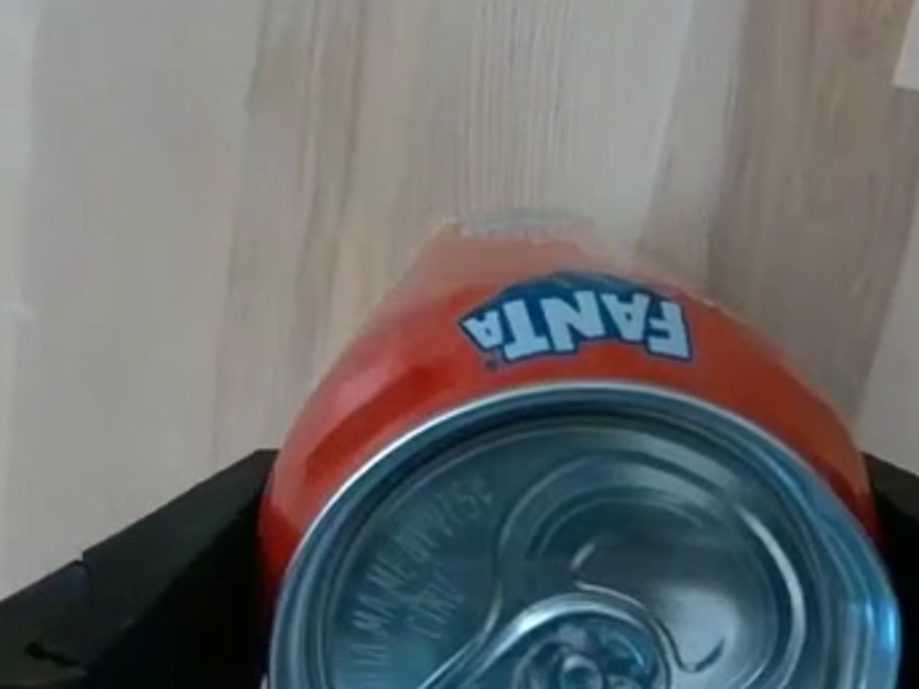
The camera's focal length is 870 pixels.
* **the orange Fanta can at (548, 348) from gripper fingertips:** 4 centimetres
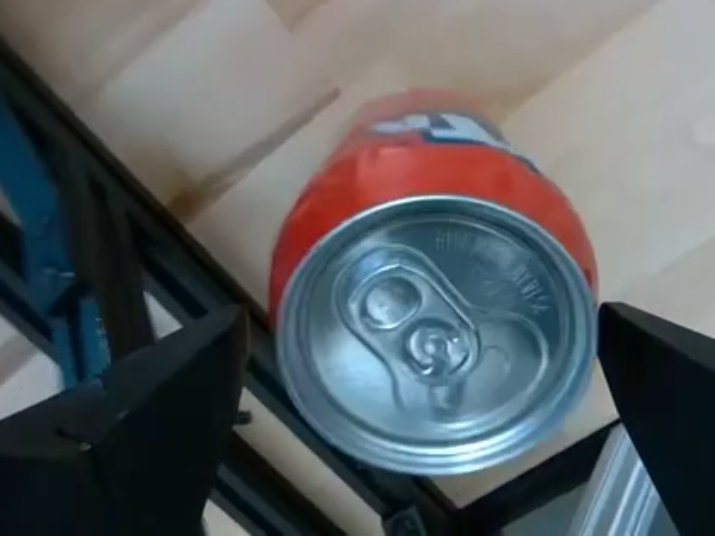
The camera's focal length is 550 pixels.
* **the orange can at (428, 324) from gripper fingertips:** 2 centimetres
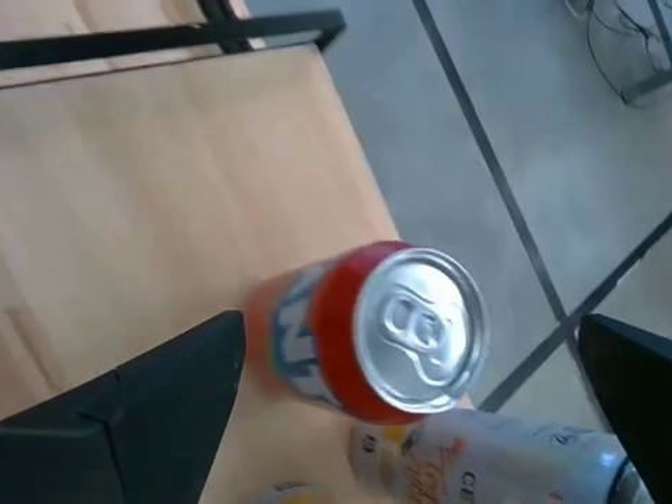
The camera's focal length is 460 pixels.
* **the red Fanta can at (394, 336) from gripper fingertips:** 3 centimetres
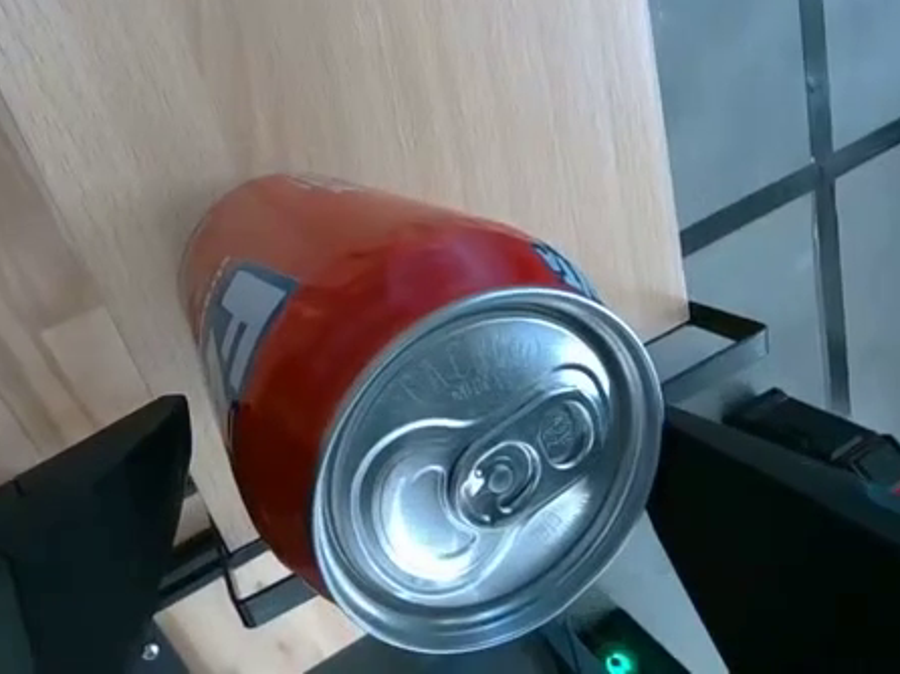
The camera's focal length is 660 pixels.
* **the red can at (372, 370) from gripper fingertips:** 3 centimetres
